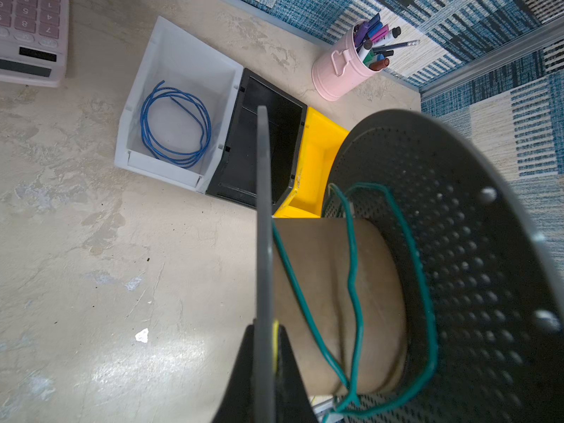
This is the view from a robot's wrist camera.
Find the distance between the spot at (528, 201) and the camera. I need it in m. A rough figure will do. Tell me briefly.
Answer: The camera sees the spot at (528, 201) at a depth of 0.59m.
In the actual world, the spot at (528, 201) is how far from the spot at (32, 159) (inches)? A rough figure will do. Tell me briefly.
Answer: Taking depth into account, the spot at (528, 201) and the spot at (32, 159) are 37in apart.
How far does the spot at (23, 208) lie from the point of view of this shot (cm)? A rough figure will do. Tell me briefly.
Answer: Measured from the camera, the spot at (23, 208) is 27cm away.
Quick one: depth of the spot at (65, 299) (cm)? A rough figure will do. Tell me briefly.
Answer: The z-distance from the camera to the spot at (65, 299) is 28cm.
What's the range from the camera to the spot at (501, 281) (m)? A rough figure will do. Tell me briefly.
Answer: Along the camera's viewing axis, the spot at (501, 281) is 0.07m out.
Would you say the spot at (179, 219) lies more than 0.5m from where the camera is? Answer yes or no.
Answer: No.
